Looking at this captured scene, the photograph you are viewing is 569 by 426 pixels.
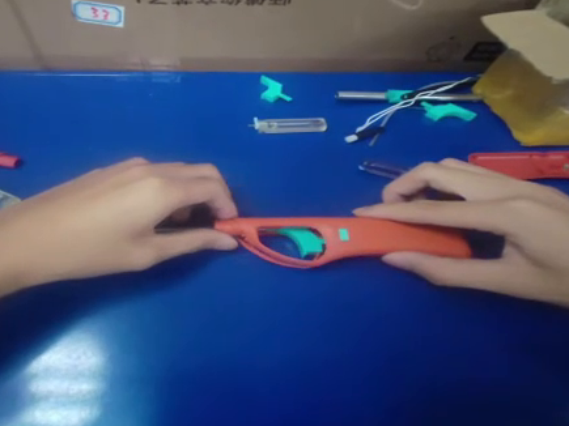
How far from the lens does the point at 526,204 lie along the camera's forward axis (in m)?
0.23

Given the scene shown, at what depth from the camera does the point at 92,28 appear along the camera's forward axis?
1.050 ft

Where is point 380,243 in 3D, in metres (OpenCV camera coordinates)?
(0.054, 0.021, 0.270)

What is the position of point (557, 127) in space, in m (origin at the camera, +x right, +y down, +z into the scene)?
(0.204, -0.090, 0.354)

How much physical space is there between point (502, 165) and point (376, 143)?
96 millimetres

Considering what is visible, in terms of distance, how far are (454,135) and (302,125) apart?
0.425 feet

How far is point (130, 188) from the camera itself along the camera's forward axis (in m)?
0.20

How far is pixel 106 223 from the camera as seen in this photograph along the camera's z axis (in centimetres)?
19.4

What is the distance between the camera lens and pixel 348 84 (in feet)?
1.27

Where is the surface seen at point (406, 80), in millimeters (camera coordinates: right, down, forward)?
(115, -168, 403)

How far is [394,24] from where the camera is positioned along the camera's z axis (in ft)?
1.16

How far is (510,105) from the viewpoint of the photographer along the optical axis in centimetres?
37.9

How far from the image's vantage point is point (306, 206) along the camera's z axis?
319 mm

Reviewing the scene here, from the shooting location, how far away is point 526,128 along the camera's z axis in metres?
0.37

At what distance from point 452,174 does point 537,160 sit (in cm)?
14.4
